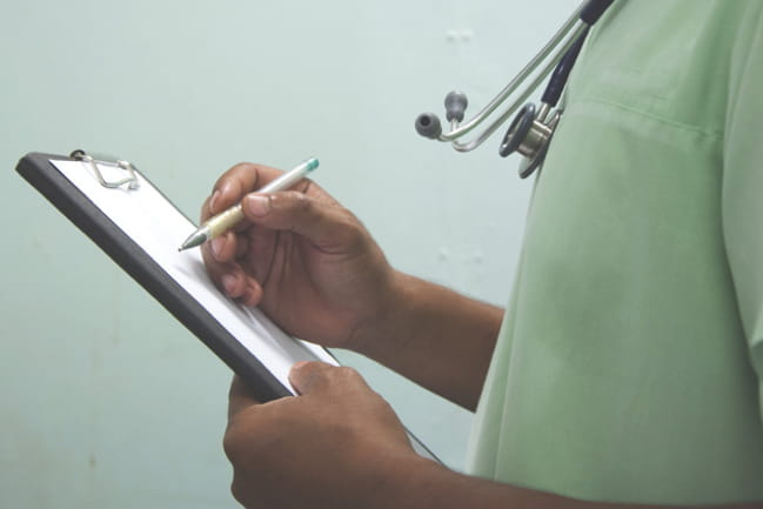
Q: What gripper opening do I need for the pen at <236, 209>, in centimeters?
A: about 1.1 cm
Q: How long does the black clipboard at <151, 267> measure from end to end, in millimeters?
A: about 328 mm
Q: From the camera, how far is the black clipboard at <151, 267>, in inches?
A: about 29.5 in
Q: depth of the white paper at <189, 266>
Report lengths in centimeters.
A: about 83.1 cm
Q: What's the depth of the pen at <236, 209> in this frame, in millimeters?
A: about 885 mm
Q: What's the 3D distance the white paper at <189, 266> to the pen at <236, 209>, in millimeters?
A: about 74 mm
